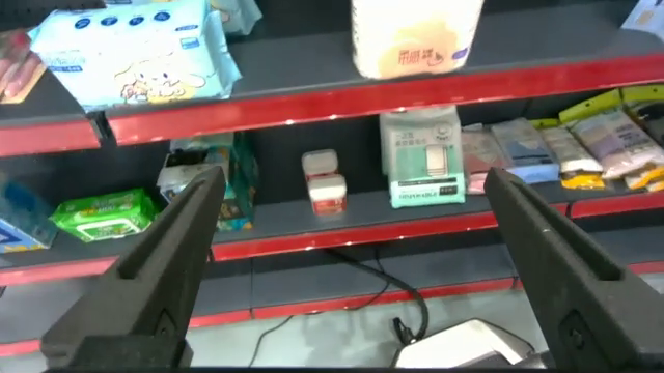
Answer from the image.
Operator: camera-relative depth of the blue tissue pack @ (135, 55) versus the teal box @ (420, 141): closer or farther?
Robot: Closer.
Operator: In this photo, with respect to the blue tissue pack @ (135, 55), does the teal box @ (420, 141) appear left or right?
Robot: Right.
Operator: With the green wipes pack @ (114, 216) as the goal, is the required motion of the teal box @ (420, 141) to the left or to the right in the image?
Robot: Left.
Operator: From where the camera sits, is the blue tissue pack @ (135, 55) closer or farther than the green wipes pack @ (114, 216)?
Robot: Closer.
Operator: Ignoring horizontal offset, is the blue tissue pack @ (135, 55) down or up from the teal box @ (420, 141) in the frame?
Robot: Up.
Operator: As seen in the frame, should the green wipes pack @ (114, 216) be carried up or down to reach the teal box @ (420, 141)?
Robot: Up.
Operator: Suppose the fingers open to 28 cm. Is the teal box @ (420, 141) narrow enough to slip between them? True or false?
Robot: True.
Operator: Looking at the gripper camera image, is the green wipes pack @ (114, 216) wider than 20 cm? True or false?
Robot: False.
